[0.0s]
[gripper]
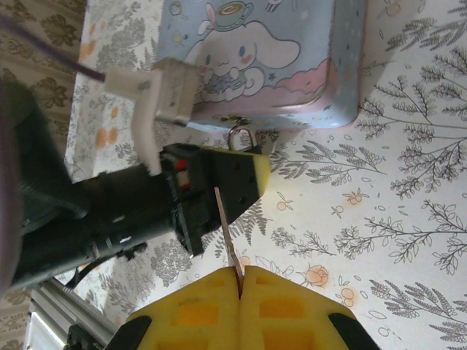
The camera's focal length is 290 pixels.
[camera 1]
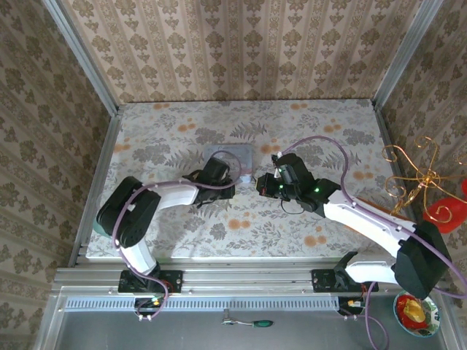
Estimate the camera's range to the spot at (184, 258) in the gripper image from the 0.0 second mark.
roughly 33.0 cm
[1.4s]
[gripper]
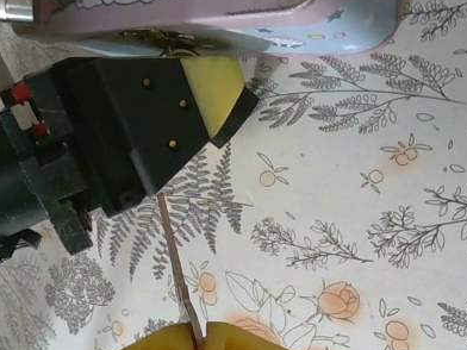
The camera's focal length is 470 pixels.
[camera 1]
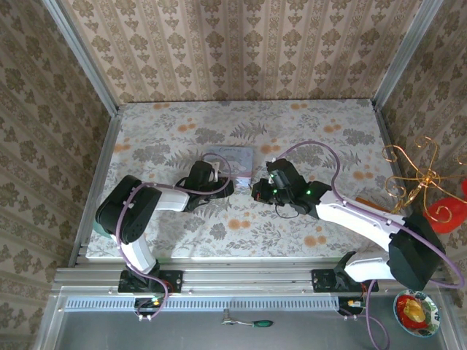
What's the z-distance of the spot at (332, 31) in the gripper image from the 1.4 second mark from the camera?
roughly 16.4 cm
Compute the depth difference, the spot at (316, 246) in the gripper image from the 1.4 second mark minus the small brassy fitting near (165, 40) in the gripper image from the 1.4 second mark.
roughly 3.0 cm
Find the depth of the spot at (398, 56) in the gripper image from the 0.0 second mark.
roughly 21.1 cm
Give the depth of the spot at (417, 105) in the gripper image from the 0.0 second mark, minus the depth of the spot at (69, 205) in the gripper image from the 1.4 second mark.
3.5 cm
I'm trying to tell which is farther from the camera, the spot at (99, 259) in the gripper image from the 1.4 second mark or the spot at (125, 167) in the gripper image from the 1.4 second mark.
the spot at (99, 259) in the gripper image from the 1.4 second mark
